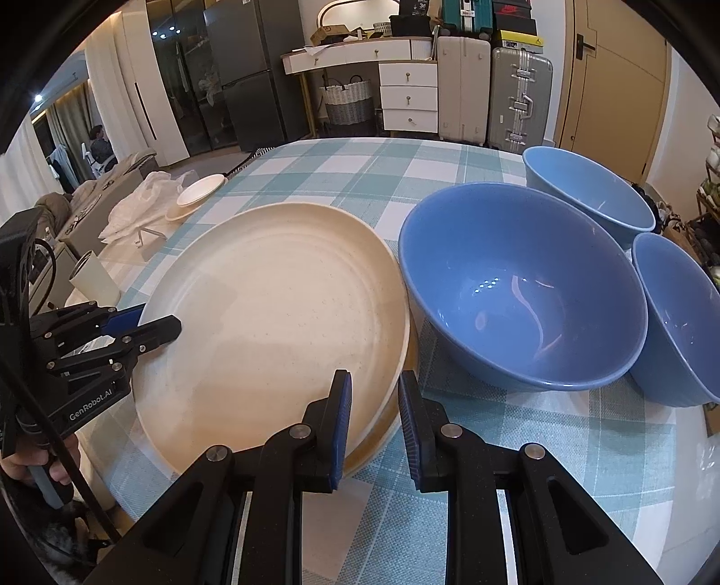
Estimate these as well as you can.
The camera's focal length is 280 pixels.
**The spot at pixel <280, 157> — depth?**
about 20.9in

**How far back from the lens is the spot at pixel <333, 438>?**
about 2.9in

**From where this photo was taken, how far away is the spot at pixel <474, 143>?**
about 60.3in

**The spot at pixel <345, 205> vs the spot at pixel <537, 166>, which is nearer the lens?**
the spot at pixel <537, 166>

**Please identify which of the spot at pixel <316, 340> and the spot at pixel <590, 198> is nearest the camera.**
the spot at pixel <316, 340>

